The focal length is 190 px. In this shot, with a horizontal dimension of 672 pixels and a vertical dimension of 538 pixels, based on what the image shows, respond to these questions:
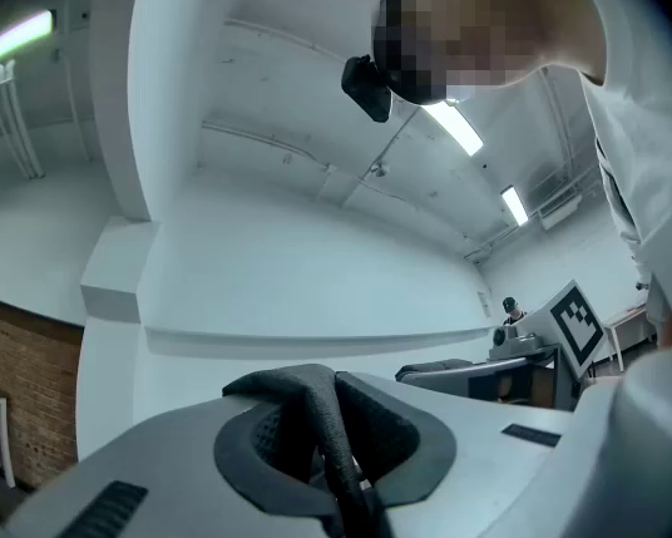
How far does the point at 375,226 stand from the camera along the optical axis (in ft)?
8.751

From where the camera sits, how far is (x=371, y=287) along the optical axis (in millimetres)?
2047

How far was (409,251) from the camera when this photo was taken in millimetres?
2782

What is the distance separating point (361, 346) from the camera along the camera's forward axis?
1765 millimetres

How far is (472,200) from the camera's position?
2.693 m

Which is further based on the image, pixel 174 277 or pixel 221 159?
pixel 221 159

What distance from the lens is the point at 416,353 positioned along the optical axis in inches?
80.80

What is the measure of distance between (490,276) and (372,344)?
3.713 m

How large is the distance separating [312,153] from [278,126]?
482 mm

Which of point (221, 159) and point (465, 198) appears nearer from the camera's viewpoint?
point (221, 159)

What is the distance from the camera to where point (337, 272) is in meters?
1.925

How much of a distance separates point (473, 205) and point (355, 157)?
218.3cm

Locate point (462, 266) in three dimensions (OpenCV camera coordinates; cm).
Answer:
(259.1, -8.2, 354.2)

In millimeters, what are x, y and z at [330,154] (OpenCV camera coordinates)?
(-57, -1343, 2068)

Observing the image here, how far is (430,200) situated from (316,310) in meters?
2.417

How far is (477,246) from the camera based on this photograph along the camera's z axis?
3508mm

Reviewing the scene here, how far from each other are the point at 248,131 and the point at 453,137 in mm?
2066

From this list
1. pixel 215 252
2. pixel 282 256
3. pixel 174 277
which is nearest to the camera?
pixel 174 277

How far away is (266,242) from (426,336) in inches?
84.30

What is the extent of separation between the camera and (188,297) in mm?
1149

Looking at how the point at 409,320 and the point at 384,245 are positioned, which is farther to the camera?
the point at 384,245

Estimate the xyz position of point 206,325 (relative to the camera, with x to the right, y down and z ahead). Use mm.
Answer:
(-902, 384, 1122)

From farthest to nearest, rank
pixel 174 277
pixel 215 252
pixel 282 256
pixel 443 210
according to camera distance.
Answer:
pixel 443 210 > pixel 282 256 > pixel 215 252 > pixel 174 277
